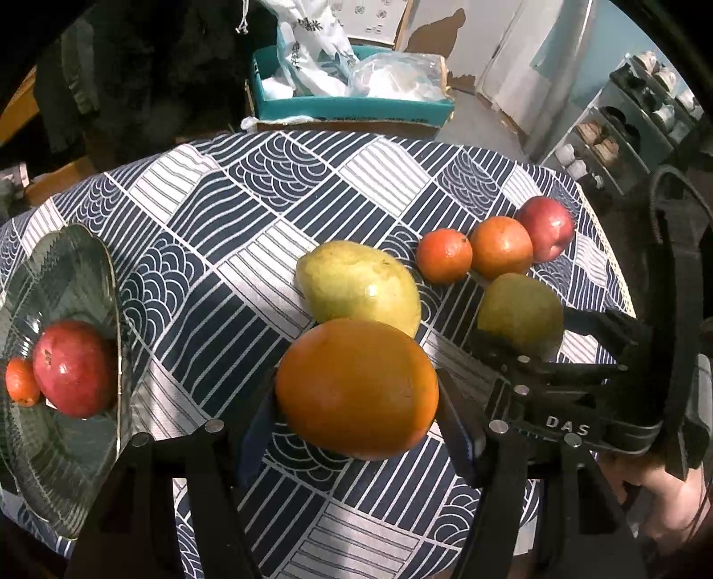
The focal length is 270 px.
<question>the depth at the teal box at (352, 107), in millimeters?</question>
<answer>I'd say 341 millimeters.</answer>
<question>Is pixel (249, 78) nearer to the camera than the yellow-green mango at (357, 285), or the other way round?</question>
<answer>The yellow-green mango at (357, 285).</answer>
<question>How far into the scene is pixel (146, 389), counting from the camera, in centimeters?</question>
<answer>It's roughly 13.1 centimeters from the lens.</answer>
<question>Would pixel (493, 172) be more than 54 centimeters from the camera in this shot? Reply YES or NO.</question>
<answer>NO.</answer>
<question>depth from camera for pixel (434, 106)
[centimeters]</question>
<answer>37.6 centimeters.</answer>
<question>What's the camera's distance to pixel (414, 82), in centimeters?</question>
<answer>The depth is 37.2 centimeters.</answer>
